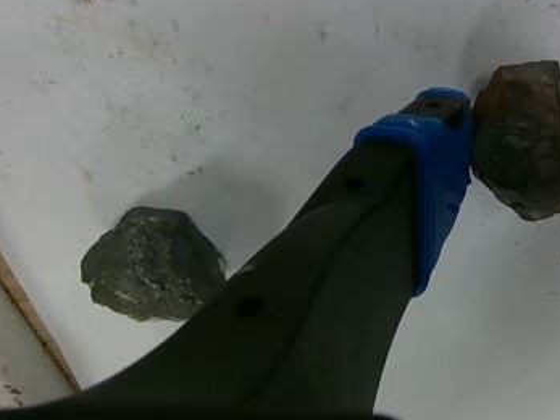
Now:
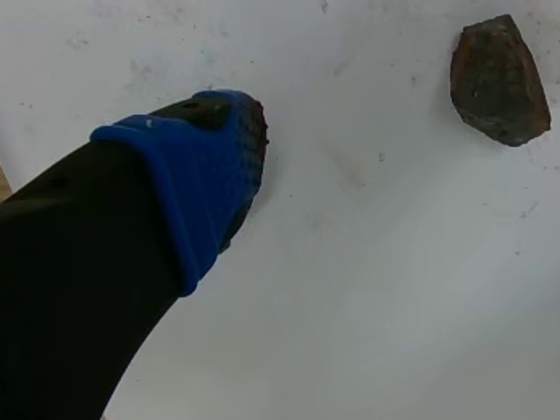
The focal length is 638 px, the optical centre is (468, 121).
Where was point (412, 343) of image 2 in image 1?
[439, 384]
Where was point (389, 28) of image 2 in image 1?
[401, 57]
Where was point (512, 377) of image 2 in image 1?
[549, 416]
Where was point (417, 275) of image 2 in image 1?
[442, 318]
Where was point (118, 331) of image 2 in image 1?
on the gripper
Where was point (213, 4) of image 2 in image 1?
[193, 36]
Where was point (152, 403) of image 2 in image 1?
out of view
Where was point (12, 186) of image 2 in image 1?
out of view
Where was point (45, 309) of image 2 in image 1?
on the gripper
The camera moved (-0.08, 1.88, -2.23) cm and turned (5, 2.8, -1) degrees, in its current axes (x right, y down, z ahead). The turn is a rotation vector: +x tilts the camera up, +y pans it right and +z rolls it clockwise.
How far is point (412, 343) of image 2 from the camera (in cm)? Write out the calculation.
Same point in image 1: (439, 384)
Lens distortion: small
Corrected for the turn = (439, 384) rotated by (-5, -2.8, 1) degrees = (400, 452)
Disparity in y = 452 - 343 = 109 px
Pixels from centre = 452 - 121 = 331 px
Depth = (focal length × move down - pixels from centre × move ahead) / disparity = (638 × 1.88 - 331 × (-2.23)) / 109 = (1199.44 - (-738.13)) / 109 = 1937.57 / 109 = 17.8 cm
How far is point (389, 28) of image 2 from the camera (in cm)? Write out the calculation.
Same point in image 1: (401, 57)
Lens distortion: small
Corrected for the turn = (401, 57) rotated by (-5, -2.8, 1) degrees = (370, 111)
Disparity in y = 111 - 28 = 83 px
Pixels from centre = 111 - 121 = -10 px
Depth = (focal length × move down - pixels from centre × move ahead) / disparity = (638 × 1.88 - (-10) × (-2.23)) / 83 = (1199.44 - 22.3) / 83 = 1177.14 / 83 = 14.2 cm
